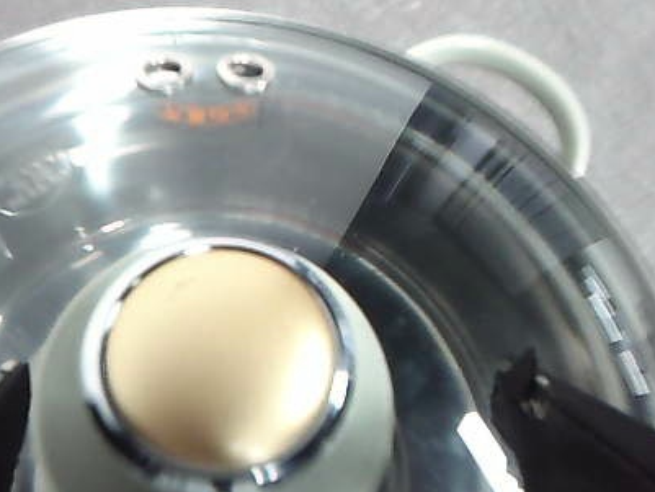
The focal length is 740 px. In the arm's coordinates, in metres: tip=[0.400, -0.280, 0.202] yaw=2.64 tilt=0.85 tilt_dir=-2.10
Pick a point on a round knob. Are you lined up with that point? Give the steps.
Round knob: pixel (222, 366)
Going straight down, the gripper lands at: (266, 384)
Error right in the image ~ -0.008 m
Error up in the image ~ -0.001 m
Image right, in the arm's axes = (cos(yaw), sin(yaw)) = (cos(2.64), sin(2.64)) = (-0.877, 0.481)
Image up, in the arm's axes = (-sin(yaw), cos(yaw)) = (-0.481, -0.877)
Move = error right * image right + error up * image up = -0.008 * (-0.877, 0.481) + (-0.001) * (-0.481, -0.877) = (0.007, -0.003) m
New position = tip + move = (0.400, -0.280) + (0.007, -0.003) = (0.407, -0.283) m
Distance to move = sqrt(0.007**2 + (-0.003)**2) = 0.008 m
Lined up (within 0.02 m)? 0.008 < 0.02, so yes
